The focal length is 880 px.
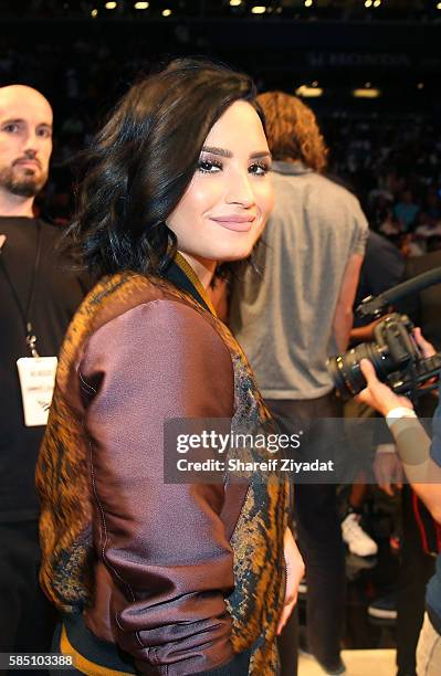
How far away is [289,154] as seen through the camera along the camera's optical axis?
7.09 ft

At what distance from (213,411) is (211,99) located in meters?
0.37

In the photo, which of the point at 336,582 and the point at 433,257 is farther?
the point at 336,582

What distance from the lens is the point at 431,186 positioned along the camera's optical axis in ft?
24.7

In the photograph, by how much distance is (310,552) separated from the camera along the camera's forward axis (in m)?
2.20

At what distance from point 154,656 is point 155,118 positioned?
56cm

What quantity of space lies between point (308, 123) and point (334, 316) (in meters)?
0.49

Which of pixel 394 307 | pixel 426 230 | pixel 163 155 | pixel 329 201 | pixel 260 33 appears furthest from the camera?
pixel 260 33

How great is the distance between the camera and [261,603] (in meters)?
0.97

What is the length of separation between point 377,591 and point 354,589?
71mm

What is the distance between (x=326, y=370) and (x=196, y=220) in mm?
1239

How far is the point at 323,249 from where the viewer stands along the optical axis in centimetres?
217

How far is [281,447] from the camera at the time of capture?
1.06 metres

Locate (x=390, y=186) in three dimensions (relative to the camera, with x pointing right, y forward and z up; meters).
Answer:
(1.50, 7.75, 1.34)

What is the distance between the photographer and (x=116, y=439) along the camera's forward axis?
2.73ft

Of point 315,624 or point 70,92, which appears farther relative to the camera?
point 70,92

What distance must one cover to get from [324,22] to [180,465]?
18.7 ft

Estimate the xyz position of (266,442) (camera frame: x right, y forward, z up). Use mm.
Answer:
(52, 992, -118)

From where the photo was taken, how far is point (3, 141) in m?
1.98

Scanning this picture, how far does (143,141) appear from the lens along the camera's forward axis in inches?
38.5

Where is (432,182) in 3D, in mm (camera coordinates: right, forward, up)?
(1868, 7730, 1367)

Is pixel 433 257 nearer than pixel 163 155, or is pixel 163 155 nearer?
pixel 163 155

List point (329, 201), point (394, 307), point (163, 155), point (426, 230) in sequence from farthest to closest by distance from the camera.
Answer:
point (426, 230) > point (329, 201) > point (394, 307) > point (163, 155)
